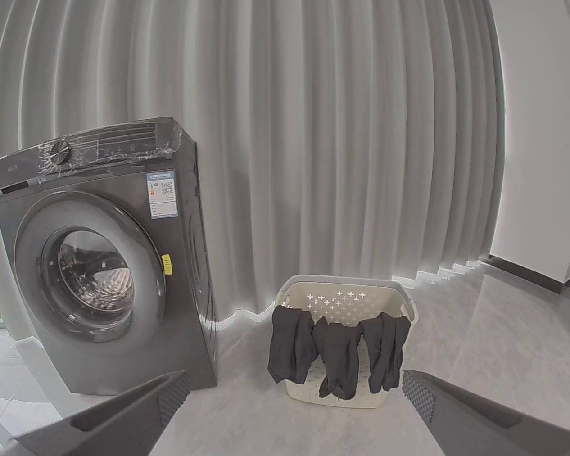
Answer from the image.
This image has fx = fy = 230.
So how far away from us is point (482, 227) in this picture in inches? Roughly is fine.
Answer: Approximately 61 in.
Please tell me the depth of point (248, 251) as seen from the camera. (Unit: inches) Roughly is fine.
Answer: It's about 42 in away.
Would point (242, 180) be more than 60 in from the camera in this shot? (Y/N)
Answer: N.
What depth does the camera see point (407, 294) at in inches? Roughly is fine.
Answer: It's roughly 24 in from the lens.
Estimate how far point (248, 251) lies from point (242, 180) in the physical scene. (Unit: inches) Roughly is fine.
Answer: Roughly 12 in in a straight line.
